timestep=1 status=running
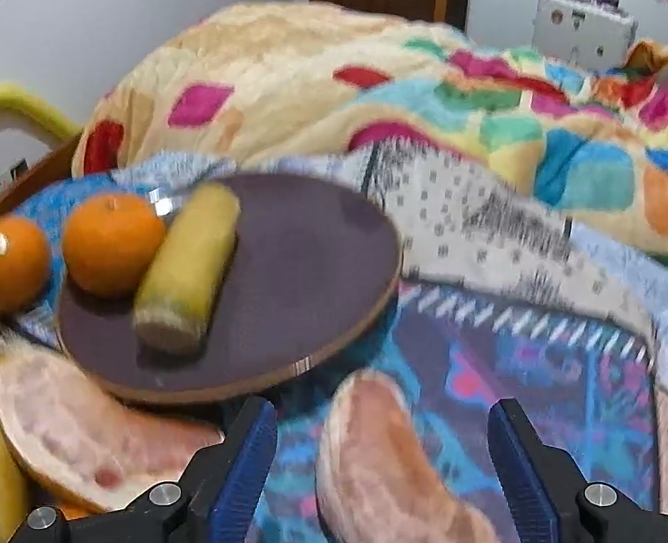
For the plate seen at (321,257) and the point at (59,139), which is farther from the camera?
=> The point at (59,139).
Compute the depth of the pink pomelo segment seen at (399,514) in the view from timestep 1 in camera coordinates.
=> 125 mm.
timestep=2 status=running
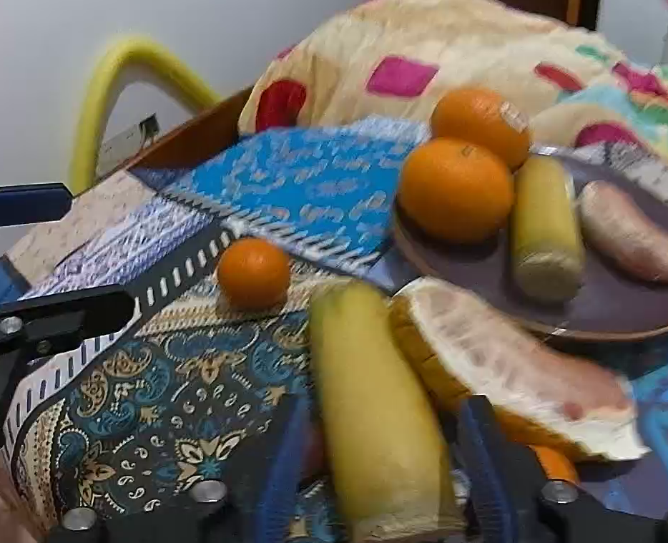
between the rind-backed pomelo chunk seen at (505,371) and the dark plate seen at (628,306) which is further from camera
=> The dark plate.
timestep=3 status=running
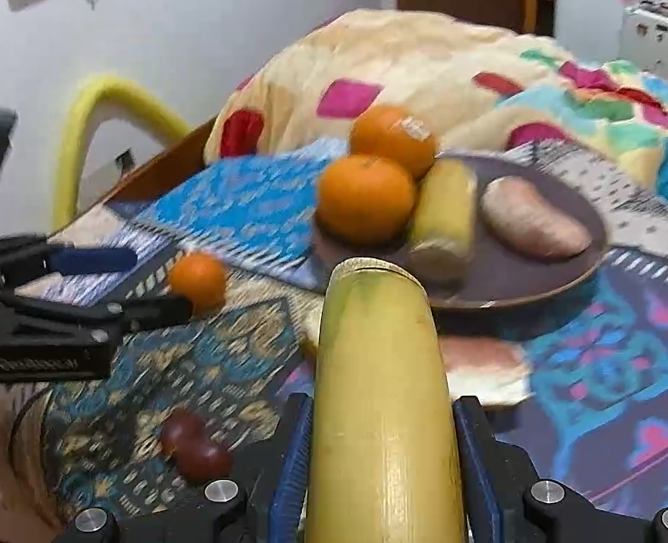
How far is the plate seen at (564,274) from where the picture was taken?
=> 223 mm.
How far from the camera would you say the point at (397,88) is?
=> 614 mm.
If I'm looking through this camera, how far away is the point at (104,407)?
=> 210 mm.
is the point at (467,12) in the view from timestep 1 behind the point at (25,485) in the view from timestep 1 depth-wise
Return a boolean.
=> True
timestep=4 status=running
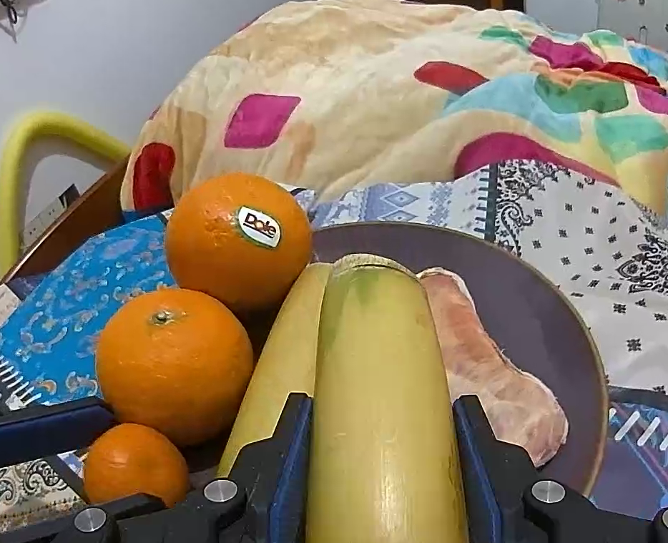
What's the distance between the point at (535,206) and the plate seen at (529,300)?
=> 137 mm.
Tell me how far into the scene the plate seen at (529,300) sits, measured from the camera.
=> 170 mm.
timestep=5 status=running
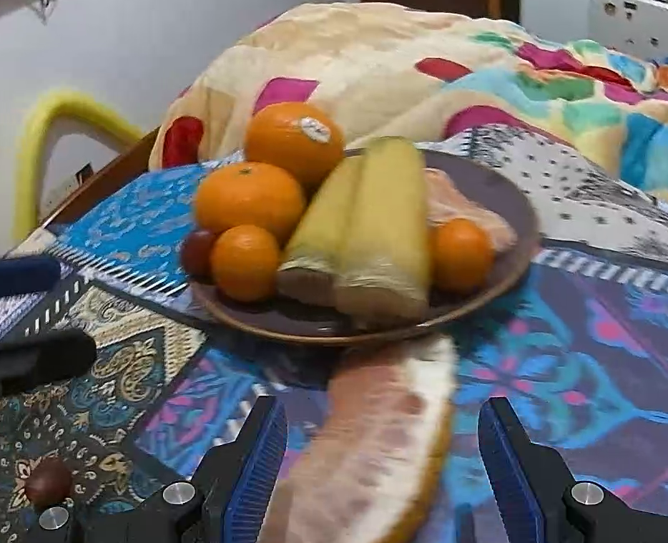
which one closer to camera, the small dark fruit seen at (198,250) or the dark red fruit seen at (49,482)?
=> The dark red fruit.
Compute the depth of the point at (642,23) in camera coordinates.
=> 1083 mm.
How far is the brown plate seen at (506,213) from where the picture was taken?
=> 234 mm.
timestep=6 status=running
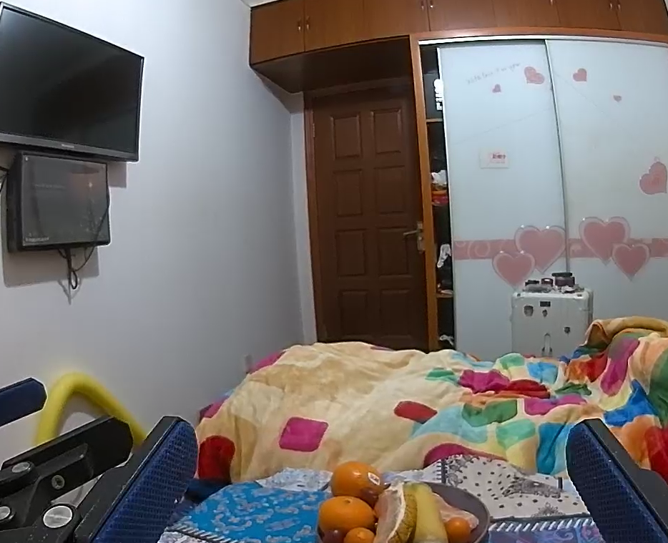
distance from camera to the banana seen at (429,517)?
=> 387 mm.
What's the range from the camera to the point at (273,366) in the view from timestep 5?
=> 196 mm.
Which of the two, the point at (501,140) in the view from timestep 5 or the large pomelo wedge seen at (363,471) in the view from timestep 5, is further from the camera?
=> The point at (501,140) in the view from timestep 5.
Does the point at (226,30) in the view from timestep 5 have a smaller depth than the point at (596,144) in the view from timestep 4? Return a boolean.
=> False
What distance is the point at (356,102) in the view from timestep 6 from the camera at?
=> 2990 mm.
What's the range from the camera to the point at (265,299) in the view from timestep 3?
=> 265 mm.
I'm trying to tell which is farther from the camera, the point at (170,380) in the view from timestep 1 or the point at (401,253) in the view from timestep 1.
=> The point at (401,253) in the view from timestep 1.
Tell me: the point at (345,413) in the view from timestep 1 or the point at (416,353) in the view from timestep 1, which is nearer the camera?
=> The point at (345,413) in the view from timestep 1.
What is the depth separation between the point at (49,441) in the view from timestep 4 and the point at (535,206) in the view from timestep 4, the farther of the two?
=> 158 mm.
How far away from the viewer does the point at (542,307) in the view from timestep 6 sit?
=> 1781 mm.
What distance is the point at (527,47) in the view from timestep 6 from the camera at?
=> 2044 mm.
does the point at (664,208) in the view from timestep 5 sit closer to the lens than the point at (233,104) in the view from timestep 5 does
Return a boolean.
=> True
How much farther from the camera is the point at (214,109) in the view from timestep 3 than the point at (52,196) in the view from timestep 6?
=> 419 mm.
